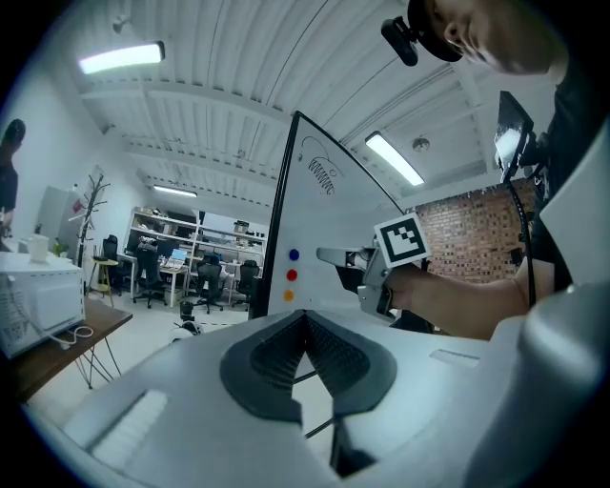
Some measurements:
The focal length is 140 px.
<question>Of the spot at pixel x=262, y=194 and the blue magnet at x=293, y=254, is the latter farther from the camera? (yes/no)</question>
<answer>no</answer>
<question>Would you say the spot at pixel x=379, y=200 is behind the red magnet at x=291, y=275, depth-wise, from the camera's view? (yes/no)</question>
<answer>yes</answer>
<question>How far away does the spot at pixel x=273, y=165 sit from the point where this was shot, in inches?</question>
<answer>~96.6 inches</answer>
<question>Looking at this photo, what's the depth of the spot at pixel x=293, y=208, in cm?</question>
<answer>~38.0 centimetres</answer>
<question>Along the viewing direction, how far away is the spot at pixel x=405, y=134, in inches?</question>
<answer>~54.8 inches</answer>
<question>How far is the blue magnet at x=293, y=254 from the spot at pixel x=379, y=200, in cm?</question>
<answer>~67.4 centimetres</answer>
